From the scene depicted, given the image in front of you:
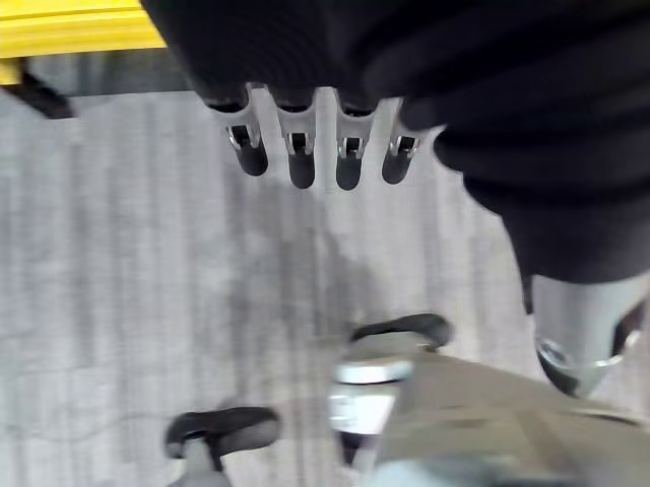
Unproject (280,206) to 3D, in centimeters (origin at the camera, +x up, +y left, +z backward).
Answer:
(10.6, 9.7, -60.4)

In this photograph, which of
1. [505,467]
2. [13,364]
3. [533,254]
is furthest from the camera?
[13,364]

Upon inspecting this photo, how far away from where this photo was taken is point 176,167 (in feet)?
1.940

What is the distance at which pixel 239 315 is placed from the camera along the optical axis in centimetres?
58.8

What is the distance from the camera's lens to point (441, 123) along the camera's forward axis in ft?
0.218

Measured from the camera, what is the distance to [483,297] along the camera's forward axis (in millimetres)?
614

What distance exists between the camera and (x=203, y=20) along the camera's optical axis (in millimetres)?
61

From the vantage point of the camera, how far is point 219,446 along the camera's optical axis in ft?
1.616

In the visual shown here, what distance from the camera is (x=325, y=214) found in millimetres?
608

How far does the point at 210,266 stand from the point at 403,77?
58.1 cm

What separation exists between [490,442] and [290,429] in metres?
0.512

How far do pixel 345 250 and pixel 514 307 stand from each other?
34.4 cm

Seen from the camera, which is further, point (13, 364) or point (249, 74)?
point (13, 364)

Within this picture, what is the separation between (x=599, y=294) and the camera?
0.071 metres

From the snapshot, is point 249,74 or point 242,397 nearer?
point 249,74

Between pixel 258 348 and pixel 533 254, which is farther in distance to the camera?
pixel 258 348

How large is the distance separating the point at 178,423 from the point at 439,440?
50.8cm

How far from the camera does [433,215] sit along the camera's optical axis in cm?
61.9

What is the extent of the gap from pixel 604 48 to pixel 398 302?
581 mm

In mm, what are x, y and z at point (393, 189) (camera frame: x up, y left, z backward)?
(142, -120, -618)

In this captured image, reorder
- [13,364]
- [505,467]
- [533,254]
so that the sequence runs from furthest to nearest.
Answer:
[13,364] → [505,467] → [533,254]

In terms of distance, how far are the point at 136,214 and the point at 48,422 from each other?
1.286ft

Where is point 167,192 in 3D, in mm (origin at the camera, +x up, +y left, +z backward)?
(129, 304, -589)
